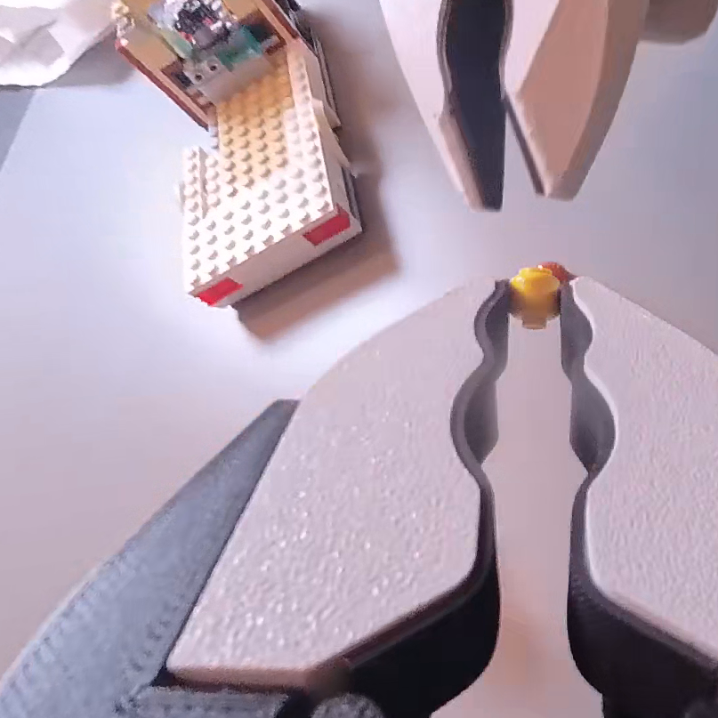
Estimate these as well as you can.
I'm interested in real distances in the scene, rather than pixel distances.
How long would a straight line from point 525,545 to point 153,101 be? Straight-line distance, point 525,545 to point 153,101: 33.5 centimetres.
How long would a straight line from point 246,136 to point 393,701 be? Straight-line distance, point 246,136 to point 393,701: 28.1 centimetres.
How long would a straight line from point 641,440 to point 513,150 be? Straight-line distance, point 641,440 to point 513,150: 19.4 centimetres.
What's the z-distance of point 393,701 from the camera? The distance between the lens and point 393,701 is 7.2 centimetres.
Camera-to-point 641,440 range? Point 641,440 appears at a camera distance of 8.4 centimetres.
Which one's nearer, point 331,517 or point 525,545? Of point 331,517 and point 525,545, nearest the camera position is point 331,517.
What distance separates point 513,150 from the camera? The camera is separated from point 513,150 by 25.6 centimetres.
